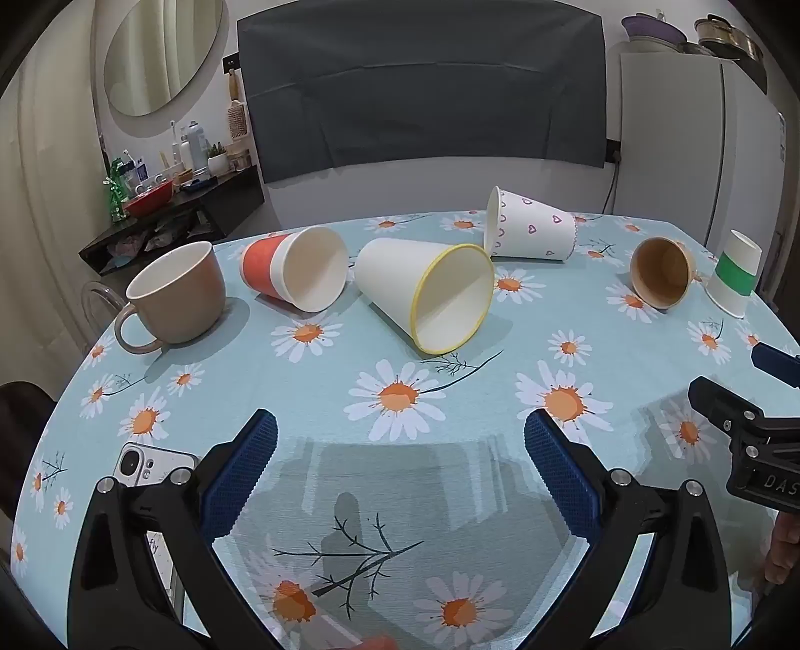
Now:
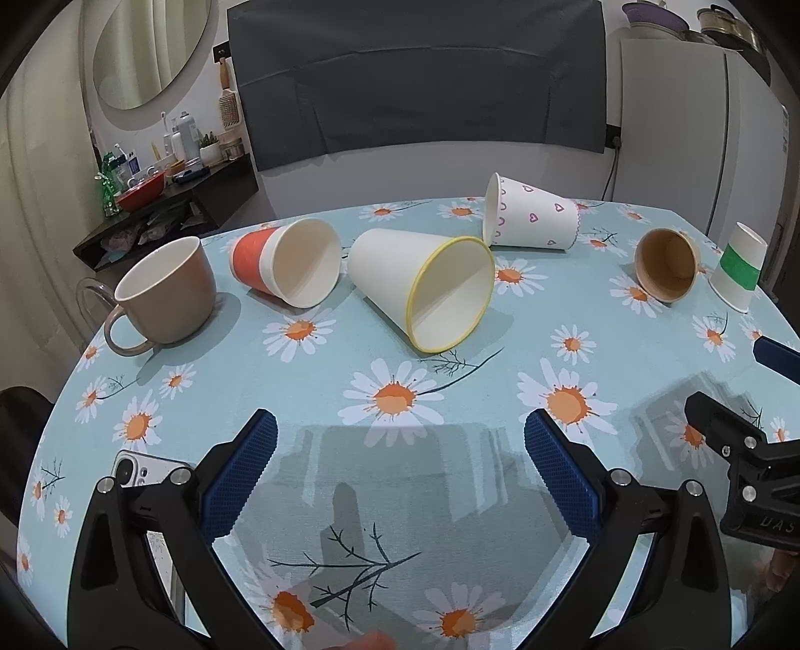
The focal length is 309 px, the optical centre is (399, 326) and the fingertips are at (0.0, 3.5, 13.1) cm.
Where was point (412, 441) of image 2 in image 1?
[415, 436]
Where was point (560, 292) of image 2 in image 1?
[558, 299]
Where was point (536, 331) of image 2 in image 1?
[534, 336]
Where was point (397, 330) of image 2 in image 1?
[401, 333]
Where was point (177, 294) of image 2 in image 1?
[188, 296]
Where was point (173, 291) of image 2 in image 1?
[184, 293]
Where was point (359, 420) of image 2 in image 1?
[364, 416]
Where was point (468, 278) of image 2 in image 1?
[469, 285]
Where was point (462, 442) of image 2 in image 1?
[463, 437]
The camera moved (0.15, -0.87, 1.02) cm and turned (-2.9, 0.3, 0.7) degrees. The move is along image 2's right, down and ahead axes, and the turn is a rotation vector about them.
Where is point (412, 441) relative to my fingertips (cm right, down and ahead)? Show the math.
In image 1: (415, 436)
Lens distortion: small
Without the rotation = (415, 436) rotated by (2.9, -0.3, -0.7) degrees = (414, 418)
Disparity in y = 418 - 441 = -23 px
Pixels from centre = 418 - 326 = 92 px
Depth = (focal length × move down - pixels from centre × move ahead) / disparity = (309 × (-0.87) - 92 × 1.02) / (-23) = (-268.83 - 93.84) / (-23) = -362.67 / (-23) = 15.8 cm
Right of the camera ≈ 0.7 cm
Down from the camera ≈ 6.2 cm
From the fingertips = (right, down, depth) - fingertips = (0.7, 6.2, 15.8) - (0.0, 3.5, 13.1) = (0.7, 2.7, 2.7) cm
Between the fingers? no
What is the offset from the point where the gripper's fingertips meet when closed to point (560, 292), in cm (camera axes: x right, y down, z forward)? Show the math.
In image 1: (558, 299)
Lens distortion: too large to triangulate
Estimated depth ≈ 23.8 cm
Right of the camera ≈ 13.9 cm
Down from the camera ≈ -2.9 cm
From the fingertips = (right, down, depth) - fingertips = (13.9, -2.9, 23.8) - (0.0, 3.5, 13.1) = (13.9, -6.4, 10.7) cm
Between the fingers? no
